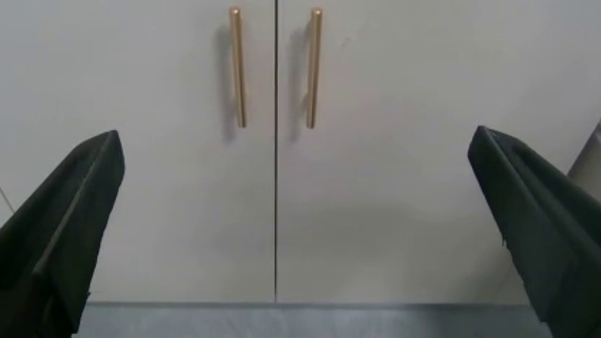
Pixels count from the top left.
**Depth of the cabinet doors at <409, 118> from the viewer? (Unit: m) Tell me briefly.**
The camera is separated from the cabinet doors at <409, 118> by 0.566 m.

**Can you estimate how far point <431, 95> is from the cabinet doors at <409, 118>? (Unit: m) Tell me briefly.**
The estimated distance from point <431, 95> to the cabinet doors at <409, 118> is 0.037 m.

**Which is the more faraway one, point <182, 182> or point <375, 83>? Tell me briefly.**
Comparing point <182, 182> with point <375, 83>, the object at greater depth is point <182, 182>.

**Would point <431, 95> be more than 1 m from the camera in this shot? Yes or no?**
no

